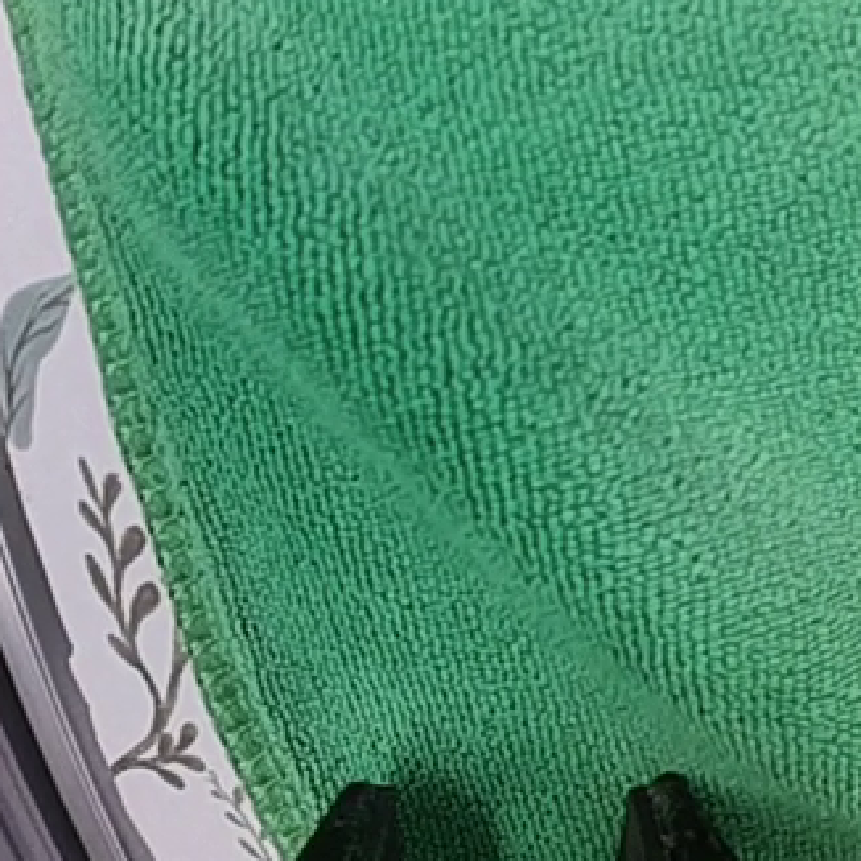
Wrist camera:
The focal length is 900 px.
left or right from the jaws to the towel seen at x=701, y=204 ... Right.
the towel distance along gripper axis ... 1.6 cm.
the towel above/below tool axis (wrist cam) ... 6.5 cm up.
